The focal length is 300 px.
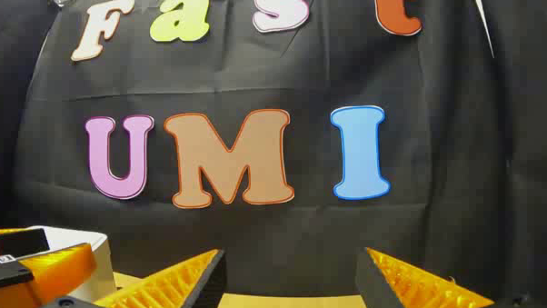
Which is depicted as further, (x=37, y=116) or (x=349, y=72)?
(x=37, y=116)

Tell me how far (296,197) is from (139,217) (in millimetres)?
500

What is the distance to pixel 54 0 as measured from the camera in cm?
112.3

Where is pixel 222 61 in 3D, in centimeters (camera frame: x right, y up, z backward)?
(-16.1, 32.8, -88.7)

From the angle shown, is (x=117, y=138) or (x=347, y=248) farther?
(x=117, y=138)

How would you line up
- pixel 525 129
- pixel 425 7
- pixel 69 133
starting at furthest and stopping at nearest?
pixel 69 133 > pixel 425 7 > pixel 525 129

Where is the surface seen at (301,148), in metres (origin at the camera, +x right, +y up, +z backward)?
(0.076, 0.018, -0.808)

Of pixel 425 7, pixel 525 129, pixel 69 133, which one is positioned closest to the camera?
pixel 525 129

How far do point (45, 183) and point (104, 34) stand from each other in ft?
2.415

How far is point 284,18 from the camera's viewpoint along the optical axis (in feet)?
2.867

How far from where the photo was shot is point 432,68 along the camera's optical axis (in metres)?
0.764

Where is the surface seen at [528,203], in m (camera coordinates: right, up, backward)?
(0.711, -0.165, -0.602)

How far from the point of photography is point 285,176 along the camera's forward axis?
80.6 cm

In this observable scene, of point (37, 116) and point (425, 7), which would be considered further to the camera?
point (37, 116)

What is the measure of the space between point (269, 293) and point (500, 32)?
1.179 m

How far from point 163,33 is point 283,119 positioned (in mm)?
587

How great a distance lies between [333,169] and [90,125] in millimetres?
848

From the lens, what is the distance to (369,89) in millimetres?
800

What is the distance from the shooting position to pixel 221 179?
0.832 m

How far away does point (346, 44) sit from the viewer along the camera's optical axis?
818mm

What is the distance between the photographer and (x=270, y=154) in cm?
81.8

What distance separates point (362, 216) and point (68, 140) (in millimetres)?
1068

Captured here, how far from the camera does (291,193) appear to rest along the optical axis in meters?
0.798
